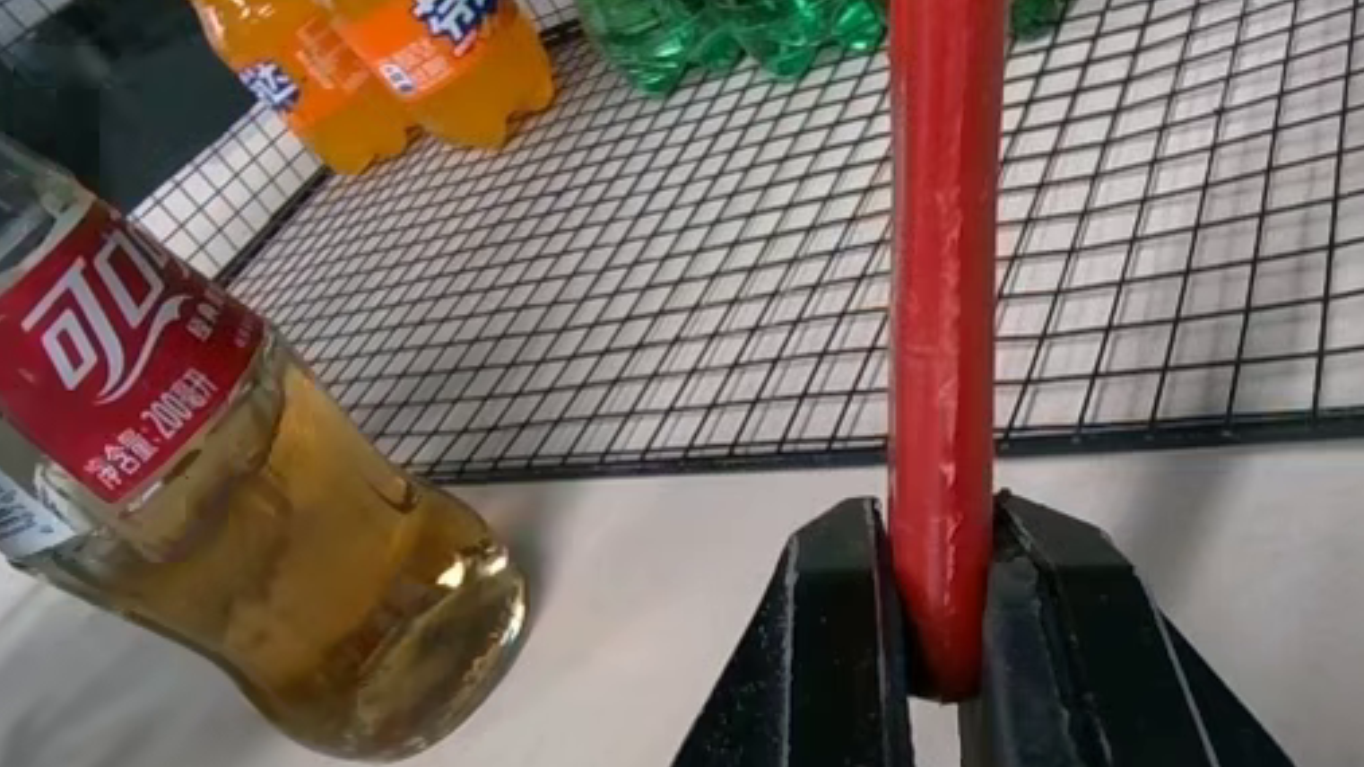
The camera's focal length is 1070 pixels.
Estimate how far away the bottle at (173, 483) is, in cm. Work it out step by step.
Real size ≈ 5.4 cm
Endpoints: (87, 600), (281, 339)
Size in the image = √((281 − 87)² + (600 − 339)²) = 325 px
Depth = focal length × real size / size in the image = 1070 × 5.4 / 325 = 17.8 cm
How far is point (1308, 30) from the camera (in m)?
0.23
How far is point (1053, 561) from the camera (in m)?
0.08
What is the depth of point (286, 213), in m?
0.48
